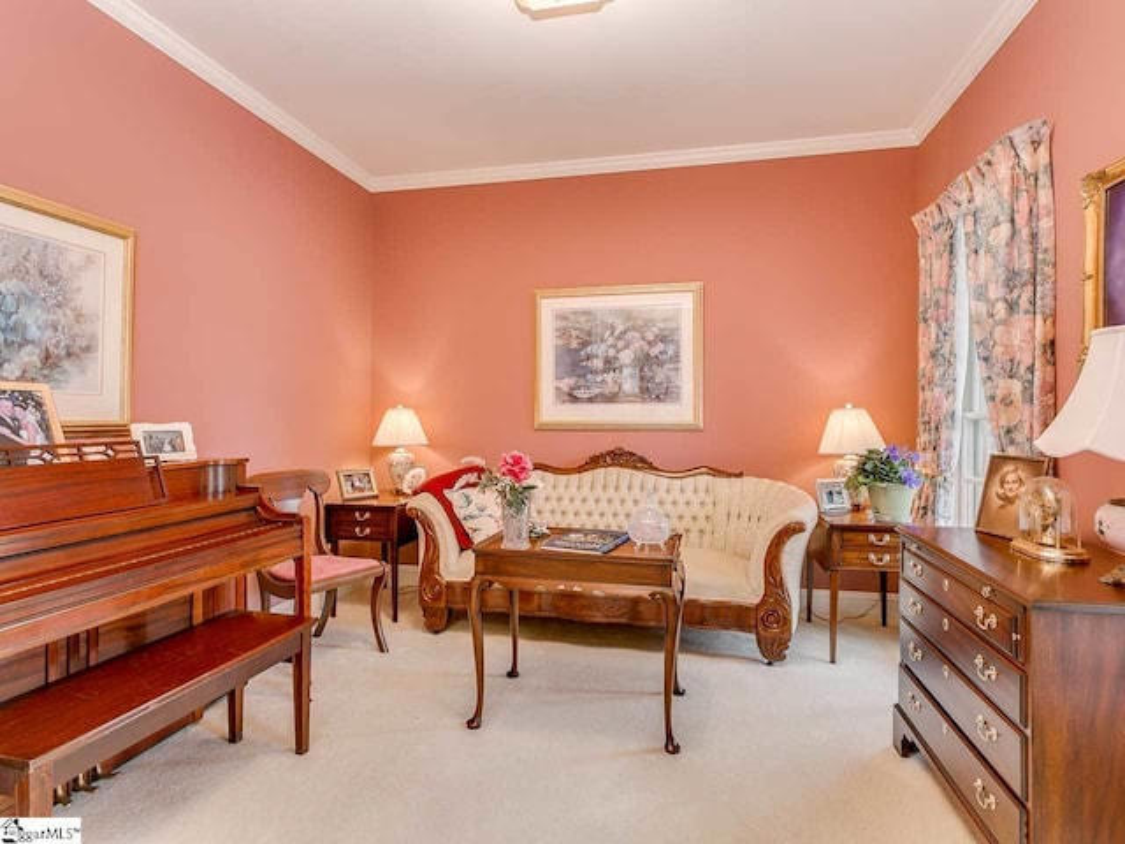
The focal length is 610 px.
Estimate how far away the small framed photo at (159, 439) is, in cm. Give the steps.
Edge pixels: (131, 437), (194, 436)
Real size: about 30.3 cm
Size in the image = sqrt((194 - 131)^2 + (437 - 436)^2) = 63 px
Depth = focal length * real size / size in the image = 610 * 30.3 / 63 = 293.4 cm
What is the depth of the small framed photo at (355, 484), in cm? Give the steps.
Edge pixels: (338, 484), (376, 484)
Real size: about 27.7 cm
Size in the image = 376 - 338 = 38 px
Depth = focal length * real size / size in the image = 610 * 27.7 / 38 = 444.7 cm
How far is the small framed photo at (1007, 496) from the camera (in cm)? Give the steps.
Edge pixels: (1022, 455), (1002, 538)
Real size: about 31.0 cm
Size in the image = sqrt((1022 - 1002)^2 + (538 - 455)^2) = 85 px
Depth = focal length * real size / size in the image = 610 * 31.0 / 85 = 222.5 cm
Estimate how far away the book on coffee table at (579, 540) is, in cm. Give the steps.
Edge pixels: (545, 538), (627, 542)
Real size: about 36.0 cm
Size in the image = sqrt((627 - 545)^2 + (542 - 538)^2) = 82 px
Depth = focal length * real size / size in the image = 610 * 36.0 / 82 = 267.8 cm
